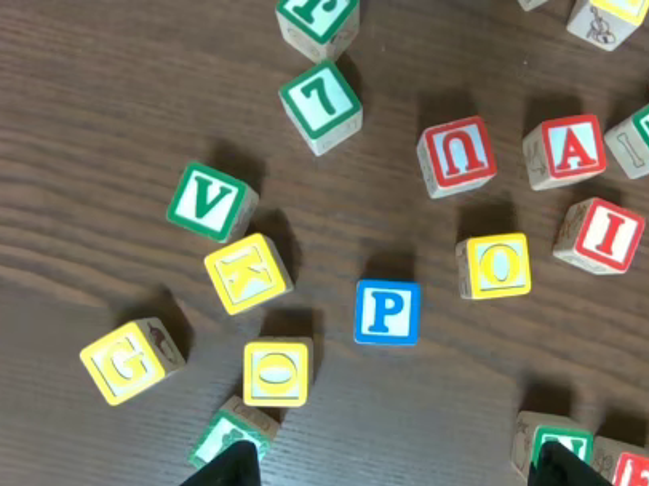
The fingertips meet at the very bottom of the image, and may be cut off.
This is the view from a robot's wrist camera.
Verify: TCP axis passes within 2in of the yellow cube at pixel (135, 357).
no
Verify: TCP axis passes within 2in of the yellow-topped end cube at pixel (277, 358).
no
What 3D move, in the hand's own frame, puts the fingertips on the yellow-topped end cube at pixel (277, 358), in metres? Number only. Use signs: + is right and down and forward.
[-0.053, 0.065, 0.134]
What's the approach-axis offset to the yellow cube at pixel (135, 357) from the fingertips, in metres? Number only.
0.130
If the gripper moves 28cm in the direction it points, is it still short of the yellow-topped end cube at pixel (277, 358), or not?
no
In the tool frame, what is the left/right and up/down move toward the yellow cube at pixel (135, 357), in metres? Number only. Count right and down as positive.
[-0.118, 0.062]
